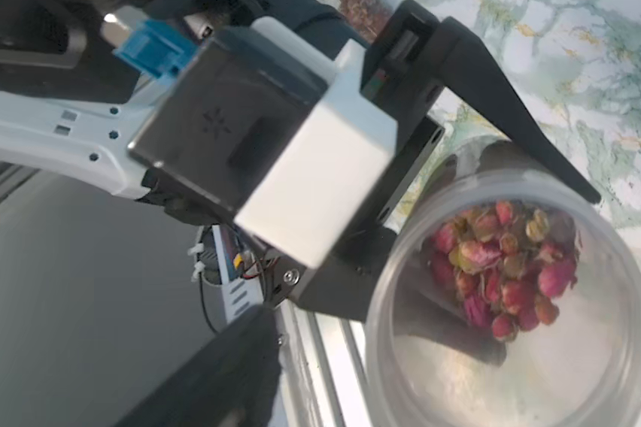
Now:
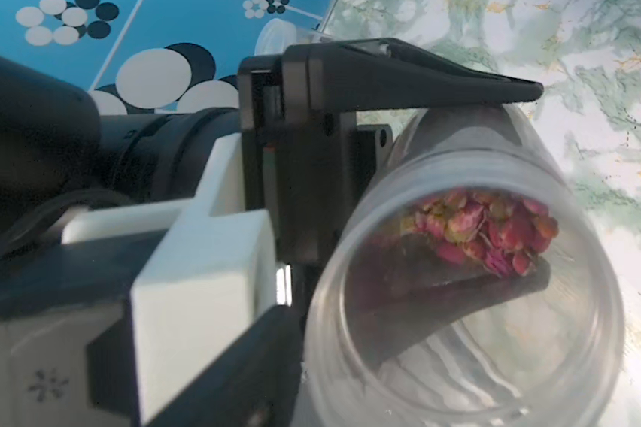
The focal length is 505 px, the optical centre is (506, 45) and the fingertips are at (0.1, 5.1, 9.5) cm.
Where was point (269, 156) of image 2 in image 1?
[376, 81]
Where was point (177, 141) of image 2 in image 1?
[305, 16]
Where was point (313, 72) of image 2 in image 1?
[456, 49]
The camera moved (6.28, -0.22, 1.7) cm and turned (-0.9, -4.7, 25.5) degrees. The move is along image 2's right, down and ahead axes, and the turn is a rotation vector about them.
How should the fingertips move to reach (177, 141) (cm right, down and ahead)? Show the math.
Match in image 1: (305, 16)
Lens distortion: small
Corrected for the turn = (305, 16) rotated by (0.9, 4.7, -25.5) degrees = (355, 87)
Parallax in x = 355 − 177 = 178 px
Pixels from centre = 355 − 506 = -151 px
Depth = (focal length × move right − pixels from centre × move ahead) ÷ parallax = (505 × 6.28 − (-151) × 1.7) ÷ 178 = (3171.4 − (-256.7)) ÷ 178 = 3428.1 ÷ 178 = 19.3 cm
Right of the camera ≈ -12.7 cm
Down from the camera ≈ 3.5 cm
Offset = (right, down, depth) − fingertips = (-12.7, 3.5, 19.3) − (0.1, 5.1, 9.5) = (-12.8, -1.6, 9.8) cm
If I closed now, would that point be between the fingertips? no
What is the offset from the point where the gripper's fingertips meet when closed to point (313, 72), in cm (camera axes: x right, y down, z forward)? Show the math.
Match in image 1: (456, 49)
Lens distortion: small
Corrected for the turn = (456, 49) rotated by (0.9, 4.7, -25.5) degrees = (501, 53)
Parallax in x = 501 − 313 = 188 px
Pixels from centre = 501 − 506 = -5 px
Depth = (focal length × move right − pixels from centre × move ahead) ÷ parallax = (505 × 6.28 − (-5) × 1.7) ÷ 188 = (3171.4 − (-8.5)) ÷ 188 = 3179.9 ÷ 188 = 16.9 cm
Right of the camera = (x − centre x) × depth ÷ focal length = (313 − 506) × 16.9 ÷ 505 = -6.5 cm
Down from the camera = (y − centre y) × depth ÷ focal length = (72 − 45) × 16.9 ÷ 505 = 0.9 cm
Offset = (right, down, depth) − fingertips = (-6.5, 0.9, 16.9) − (0.1, 5.1, 9.5) = (-6.6, -4.2, 7.4) cm
If I closed now, would that point be between the fingertips? no
